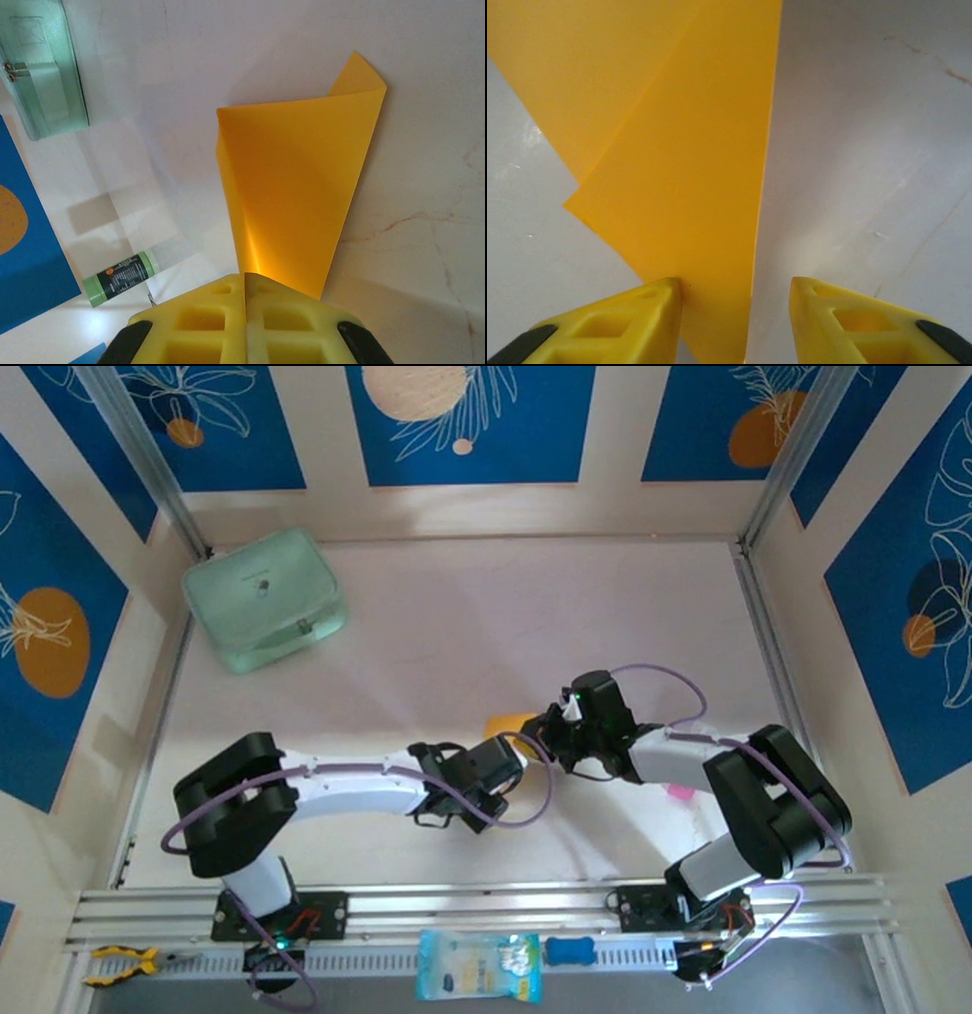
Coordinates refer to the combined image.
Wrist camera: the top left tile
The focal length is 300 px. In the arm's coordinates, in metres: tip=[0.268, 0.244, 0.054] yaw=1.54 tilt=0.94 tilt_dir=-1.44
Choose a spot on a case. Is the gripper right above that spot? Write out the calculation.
Case: at (41, 68)
Spot straight below the gripper: (325, 237)
Error right in the picture ≈ -0.438 m
Error up in the picture ≈ -0.013 m (measured parallel to the ground, though from here the point appears above the landing spot)
Picture right, in the arm's axes = (cos(yaw), sin(yaw)) = (cos(1.54), sin(1.54)) = (0.031, 1.000)
Picture up, in the arm's axes = (-sin(yaw), cos(yaw)) = (-1.000, 0.031)
Move = error right × picture right + error up × picture up = -0.438 × (0.031, 1.000) + (-0.013) × (-1.000, 0.031) = (-0.001, -0.438) m
Target = tip + move = (0.268, 0.244) + (-0.001, -0.438) = (0.267, -0.194) m
Length of the move = √((-0.001)² + (-0.438)²) = 0.438 m
Lined up (within 0.02 m)? 0.438 ≥ 0.02, so no
